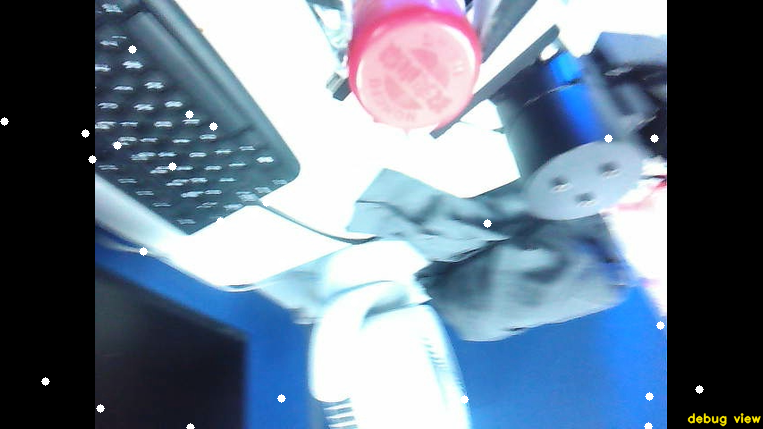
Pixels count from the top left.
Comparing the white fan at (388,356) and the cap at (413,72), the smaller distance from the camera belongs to the cap.
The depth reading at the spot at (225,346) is 38 cm.
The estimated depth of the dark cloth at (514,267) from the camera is 49 cm.
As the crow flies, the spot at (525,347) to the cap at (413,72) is 62 cm.
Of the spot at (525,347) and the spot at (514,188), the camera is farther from the spot at (525,347).
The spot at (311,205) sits 47 cm from the camera.
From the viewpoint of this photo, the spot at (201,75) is 31 cm away.
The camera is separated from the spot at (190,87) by 31 cm.
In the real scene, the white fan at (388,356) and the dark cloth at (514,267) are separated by 19 cm, point to point.
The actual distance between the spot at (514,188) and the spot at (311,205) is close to 25 cm.
